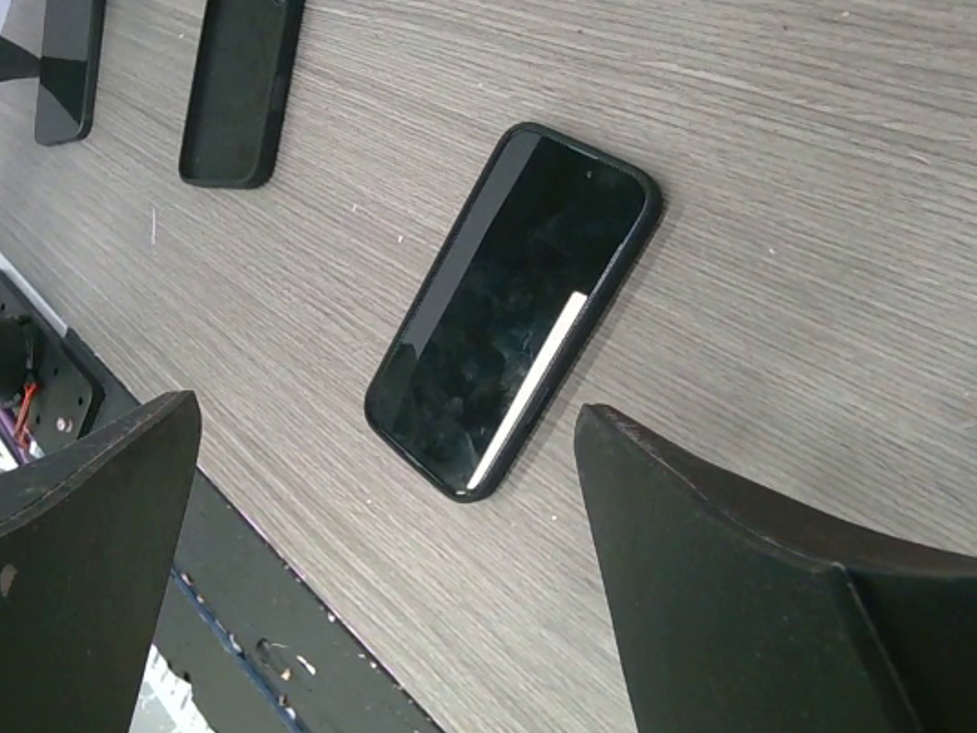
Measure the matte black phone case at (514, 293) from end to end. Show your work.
Actual size ≈ 14.9 cm
Edge pixels: (415, 468), (597, 149)
Apparent size = √((597 − 415)² + (468 − 149)²) = 367 px
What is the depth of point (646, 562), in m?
0.108
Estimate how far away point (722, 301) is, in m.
0.250
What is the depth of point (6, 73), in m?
0.532
